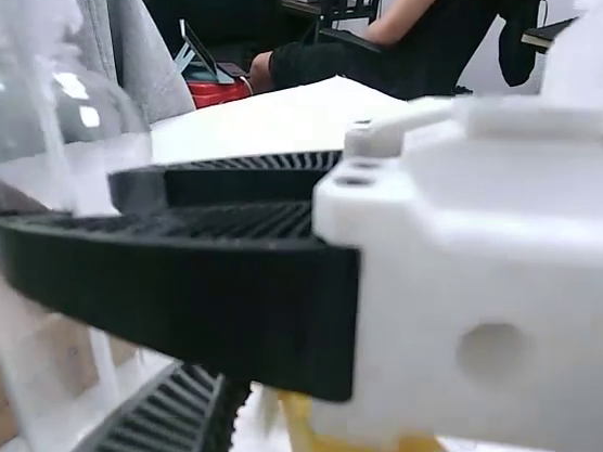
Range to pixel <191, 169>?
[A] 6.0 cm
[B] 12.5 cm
[B] 12.5 cm
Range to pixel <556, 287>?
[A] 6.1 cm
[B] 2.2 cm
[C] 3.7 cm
[A] 6.1 cm
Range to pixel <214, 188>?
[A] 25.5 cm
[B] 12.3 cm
[B] 12.3 cm
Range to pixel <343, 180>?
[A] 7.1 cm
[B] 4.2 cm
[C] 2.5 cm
[A] 7.1 cm
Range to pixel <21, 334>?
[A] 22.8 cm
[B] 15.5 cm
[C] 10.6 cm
[C] 10.6 cm
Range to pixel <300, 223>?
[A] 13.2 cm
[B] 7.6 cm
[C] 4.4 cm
[B] 7.6 cm
